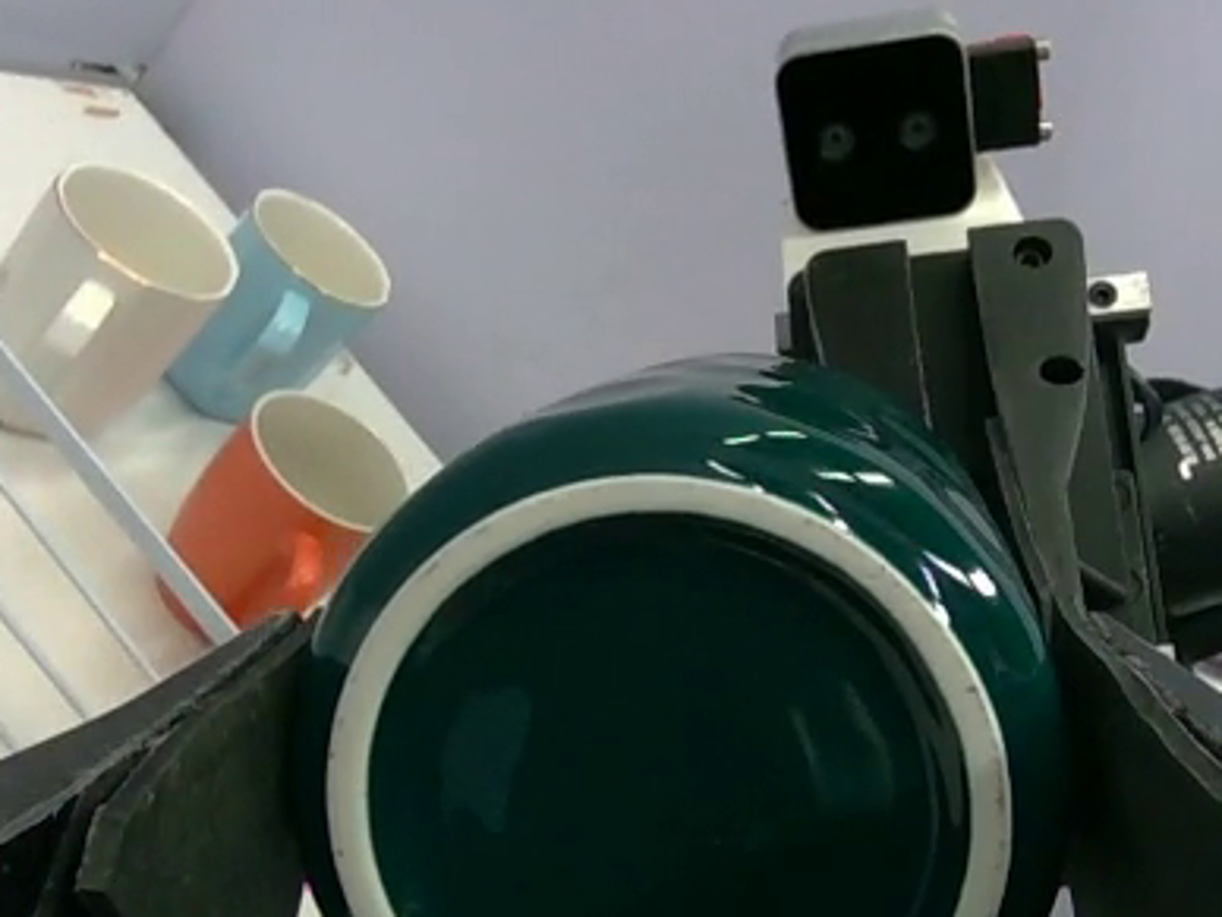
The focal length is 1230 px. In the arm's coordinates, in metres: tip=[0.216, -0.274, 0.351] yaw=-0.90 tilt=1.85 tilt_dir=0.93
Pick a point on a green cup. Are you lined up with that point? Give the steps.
Green cup: pixel (681, 767)
Going straight down, the gripper lands at: (686, 704)
Gap right in the image ~ -0.008 m
Gap up in the image ~ -0.028 m
Image right, in the arm's axes = (cos(yaw), sin(yaw)) = (cos(-0.90), sin(-0.90)) = (0.622, -0.783)
Image up, in the arm's axes = (-sin(yaw), cos(yaw)) = (0.783, 0.622)
Move = gap right * image right + gap up * image up = -0.008 * (0.622, -0.783) + (-0.028) * (0.783, 0.622) = (-0.027, -0.011) m
New position = tip + move = (0.216, -0.274) + (-0.027, -0.011) = (0.189, -0.285) m
Distance to move = sqrt((-0.027)**2 + (-0.011)**2) = 0.029 m
Lined up (within 0.02 m)? 0.029 >= 0.02, so no
